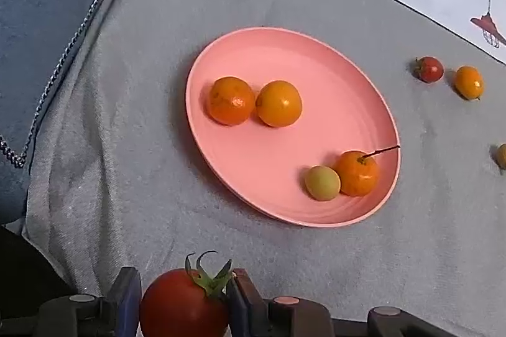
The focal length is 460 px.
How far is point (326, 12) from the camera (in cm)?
49.5
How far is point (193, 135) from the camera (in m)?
0.34
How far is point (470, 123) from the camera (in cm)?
46.7
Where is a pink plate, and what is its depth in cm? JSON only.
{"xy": [262, 162], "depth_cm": 37.1}
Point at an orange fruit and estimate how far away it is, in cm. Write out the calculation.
Location: (279, 103)
Opposite edges: (275, 81), (282, 126)
Size in pixels = √((282 − 275)² + (126 − 81)²) = 46 px
Physical size ≈ 3.7 cm
Distance = focal length × physical size ÷ size in pixels = 460 × 3.7 ÷ 46 = 37.0 cm
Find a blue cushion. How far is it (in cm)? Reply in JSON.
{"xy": [6, 27], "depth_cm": 23.9}
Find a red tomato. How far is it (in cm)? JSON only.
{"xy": [183, 311], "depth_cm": 13.6}
